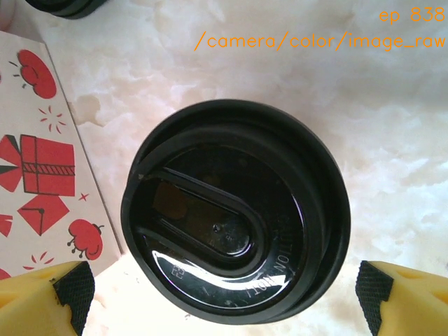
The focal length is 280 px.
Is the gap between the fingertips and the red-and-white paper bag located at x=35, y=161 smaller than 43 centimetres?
Yes.
